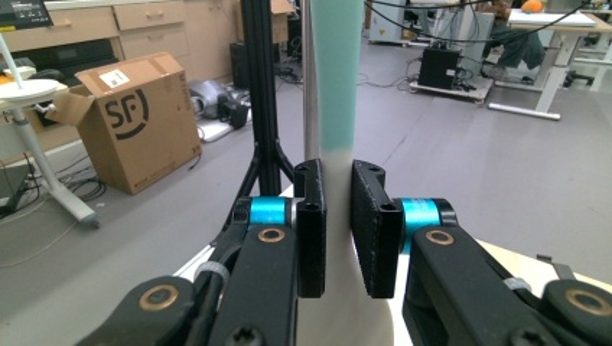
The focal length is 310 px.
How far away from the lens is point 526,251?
129.4 centimetres

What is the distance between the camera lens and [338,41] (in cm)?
8.2

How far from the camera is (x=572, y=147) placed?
6.801 feet

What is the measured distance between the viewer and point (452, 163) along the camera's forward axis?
1902 millimetres

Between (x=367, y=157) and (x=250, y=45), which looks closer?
(x=250, y=45)

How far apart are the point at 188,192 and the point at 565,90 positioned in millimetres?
3652

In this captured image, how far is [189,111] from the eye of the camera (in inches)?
71.14

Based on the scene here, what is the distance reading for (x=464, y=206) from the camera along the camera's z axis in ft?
5.095

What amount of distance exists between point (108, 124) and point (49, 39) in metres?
0.956

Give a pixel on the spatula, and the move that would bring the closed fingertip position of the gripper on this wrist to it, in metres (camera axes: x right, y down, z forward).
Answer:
(335,87), offset (-0.001, -0.031, -0.028)

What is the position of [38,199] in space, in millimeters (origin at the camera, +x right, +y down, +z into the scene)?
(-1373, 136, 1593)

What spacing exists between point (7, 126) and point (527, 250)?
2.305m

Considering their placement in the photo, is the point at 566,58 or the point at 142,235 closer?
the point at 142,235

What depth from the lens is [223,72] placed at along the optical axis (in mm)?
3076

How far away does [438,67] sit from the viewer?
284.3cm

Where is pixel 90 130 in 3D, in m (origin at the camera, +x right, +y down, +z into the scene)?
(-1.036, -0.205, 1.493)

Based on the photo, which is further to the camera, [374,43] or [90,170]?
[374,43]

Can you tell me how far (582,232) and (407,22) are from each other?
4514mm
